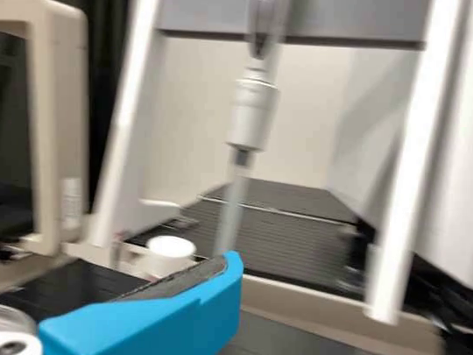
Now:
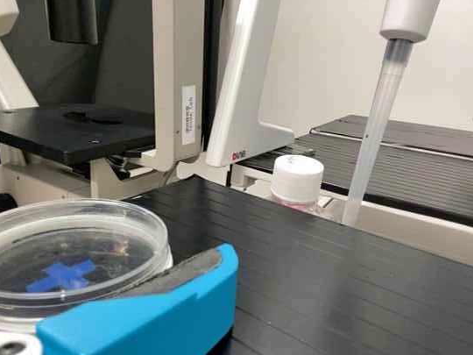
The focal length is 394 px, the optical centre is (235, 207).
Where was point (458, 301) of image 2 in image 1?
out of view
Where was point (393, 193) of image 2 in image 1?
[257, 263]
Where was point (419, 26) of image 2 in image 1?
[255, 142]
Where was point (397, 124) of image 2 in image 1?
[276, 186]
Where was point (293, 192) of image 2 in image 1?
[168, 272]
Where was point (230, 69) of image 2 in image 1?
[111, 161]
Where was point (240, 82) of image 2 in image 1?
[120, 172]
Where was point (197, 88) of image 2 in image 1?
[79, 178]
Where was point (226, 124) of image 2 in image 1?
[109, 209]
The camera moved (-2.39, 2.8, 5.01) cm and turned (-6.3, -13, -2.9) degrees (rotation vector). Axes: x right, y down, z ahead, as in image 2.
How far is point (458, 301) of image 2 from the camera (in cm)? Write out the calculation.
Same point in image 1: out of view, so can't triangulate
Depth by eye ≈ 18.5 cm
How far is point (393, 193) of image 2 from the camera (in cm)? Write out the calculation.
Same point in image 1: (257, 263)
Lens distortion: small
Corrected for the turn = (257, 263) rotated by (6.3, 13, 2.9) degrees = (347, 224)
Parallax in x = 347 − 393 = -46 px
Pixels from centre = 347 − 235 = 112 px
Depth = (focal length × move right − pixels from centre × move ahead) ÷ parallax = (394 × (-2.39) − 112 × 5.01) ÷ (-46) = (-941.66 − 561.12) ÷ (-46) = -1502.78 ÷ (-46) = 32.7 cm
